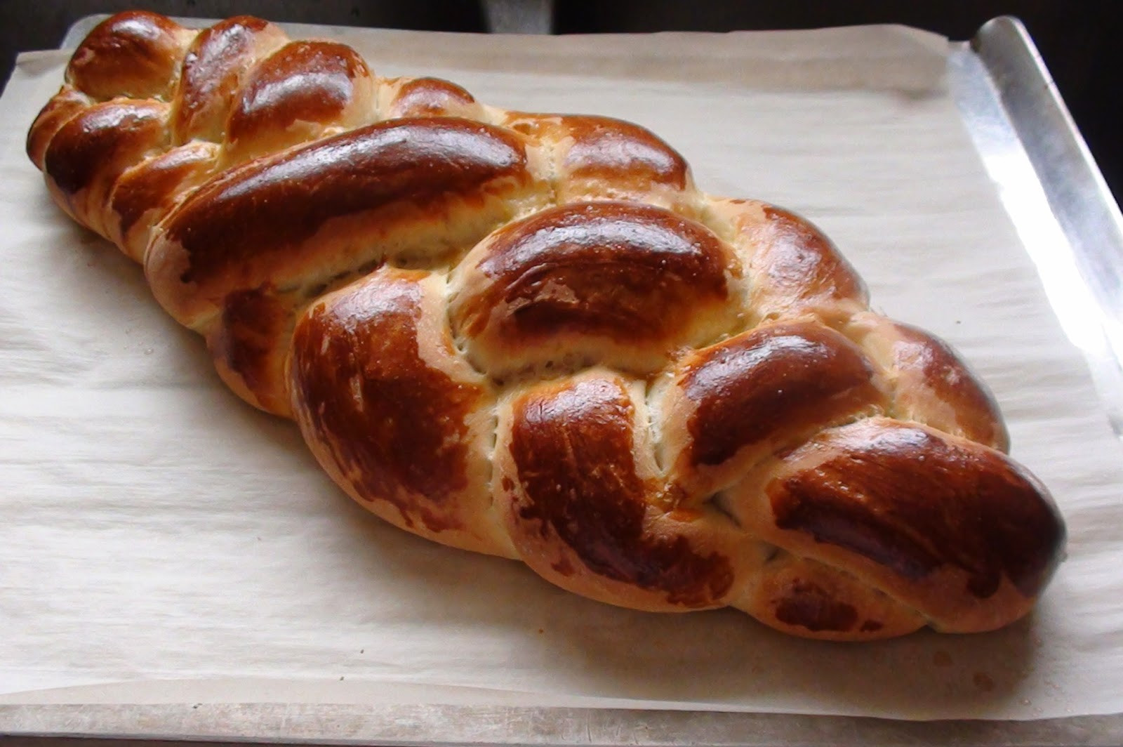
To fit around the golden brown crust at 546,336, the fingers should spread 0.162 metres.
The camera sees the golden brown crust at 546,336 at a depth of 0.525 metres.
